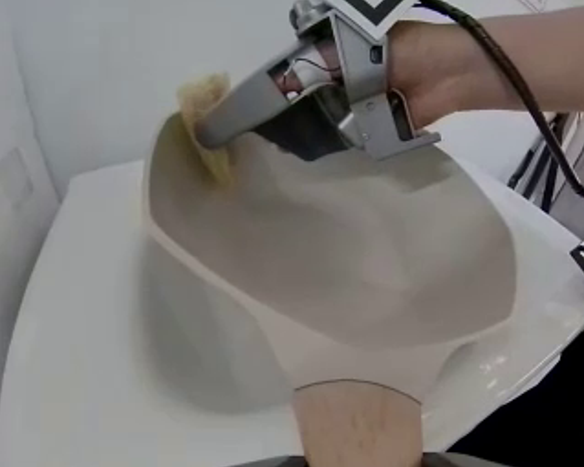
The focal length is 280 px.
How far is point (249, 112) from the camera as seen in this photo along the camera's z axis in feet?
0.68

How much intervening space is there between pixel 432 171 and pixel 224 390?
0.31m

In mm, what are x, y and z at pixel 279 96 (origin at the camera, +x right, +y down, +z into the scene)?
(-11, -96, 197)

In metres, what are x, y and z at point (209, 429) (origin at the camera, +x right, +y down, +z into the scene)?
(-0.051, 0.102, 0.128)

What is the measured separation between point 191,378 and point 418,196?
0.948 feet

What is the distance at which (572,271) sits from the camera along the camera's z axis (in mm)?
256

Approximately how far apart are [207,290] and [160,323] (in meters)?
0.04

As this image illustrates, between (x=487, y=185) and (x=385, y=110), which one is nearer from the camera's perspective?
(x=385, y=110)

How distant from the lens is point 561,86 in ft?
0.50

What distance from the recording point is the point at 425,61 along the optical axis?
0.17m

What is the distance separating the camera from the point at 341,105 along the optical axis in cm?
21.8

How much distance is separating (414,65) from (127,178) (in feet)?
1.05

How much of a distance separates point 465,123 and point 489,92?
1.396ft

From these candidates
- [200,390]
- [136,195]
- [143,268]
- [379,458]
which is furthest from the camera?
[136,195]

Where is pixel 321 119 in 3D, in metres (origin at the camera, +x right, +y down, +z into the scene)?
(0.021, -0.094, 0.233)

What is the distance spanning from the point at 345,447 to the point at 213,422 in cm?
9.1

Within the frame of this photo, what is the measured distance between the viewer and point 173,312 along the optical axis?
19.0cm

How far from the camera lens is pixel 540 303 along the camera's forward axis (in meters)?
0.21

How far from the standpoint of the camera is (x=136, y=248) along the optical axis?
0.24 meters

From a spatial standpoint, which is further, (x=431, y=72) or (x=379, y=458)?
(x=431, y=72)

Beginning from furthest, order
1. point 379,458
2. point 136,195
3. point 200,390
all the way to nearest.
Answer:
point 136,195 > point 200,390 > point 379,458

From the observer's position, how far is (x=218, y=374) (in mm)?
154

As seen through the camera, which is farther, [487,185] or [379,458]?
[487,185]
